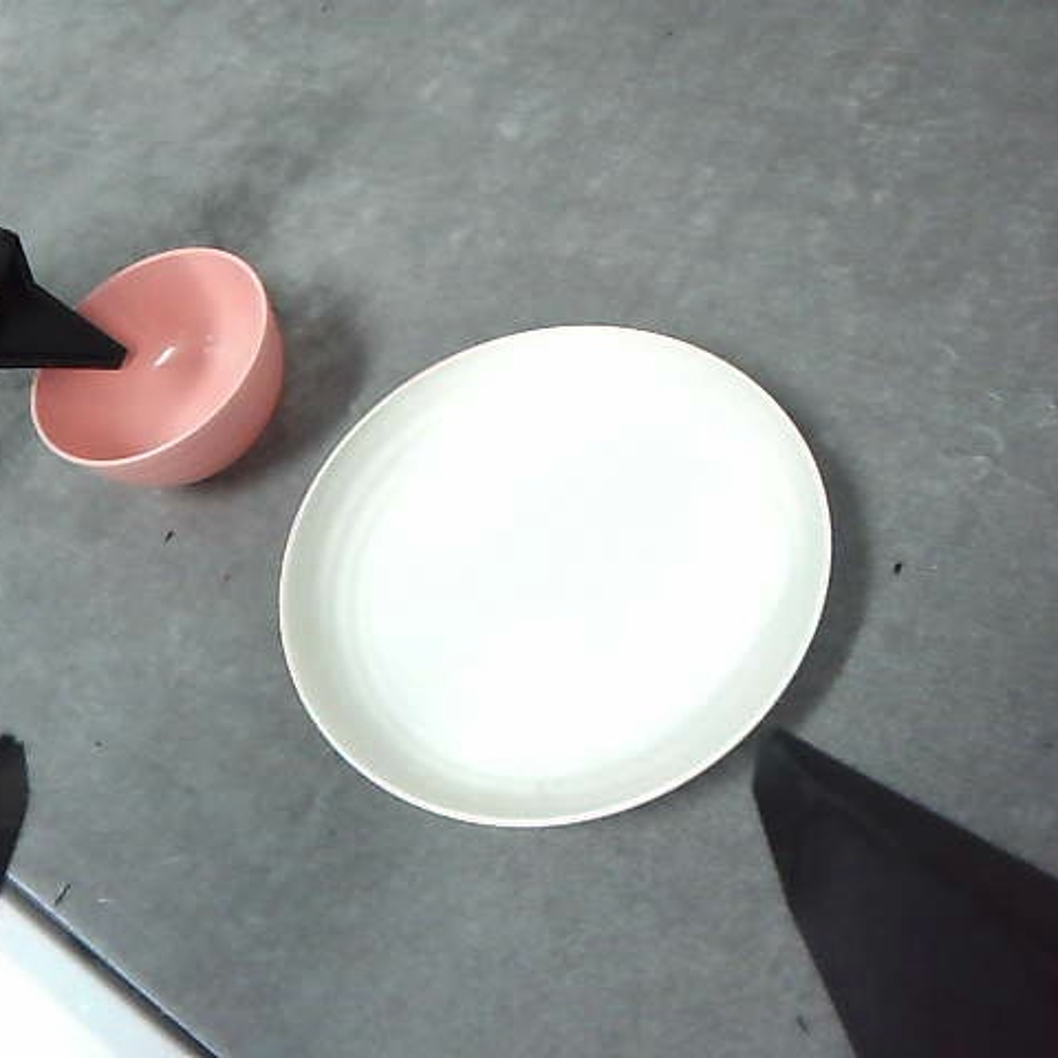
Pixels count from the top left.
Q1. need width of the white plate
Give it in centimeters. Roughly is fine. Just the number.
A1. 20

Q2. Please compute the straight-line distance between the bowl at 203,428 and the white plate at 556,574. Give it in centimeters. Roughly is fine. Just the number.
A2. 16

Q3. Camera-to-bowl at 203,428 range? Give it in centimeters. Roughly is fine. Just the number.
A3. 41

